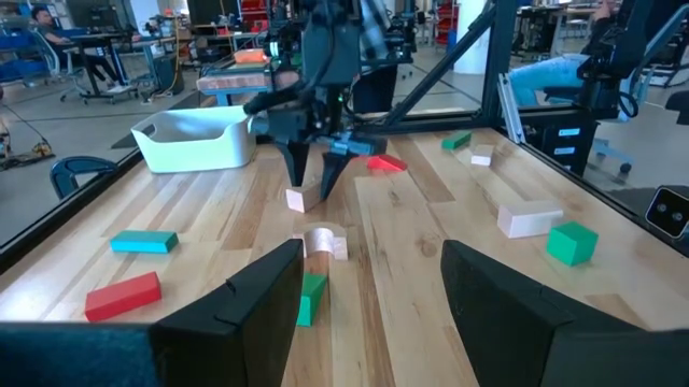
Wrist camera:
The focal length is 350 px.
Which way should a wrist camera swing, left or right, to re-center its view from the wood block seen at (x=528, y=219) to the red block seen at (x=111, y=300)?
left
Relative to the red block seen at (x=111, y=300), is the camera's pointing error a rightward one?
yes
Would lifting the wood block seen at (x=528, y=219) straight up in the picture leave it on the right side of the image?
yes
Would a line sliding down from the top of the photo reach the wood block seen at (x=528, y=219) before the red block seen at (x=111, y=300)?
yes
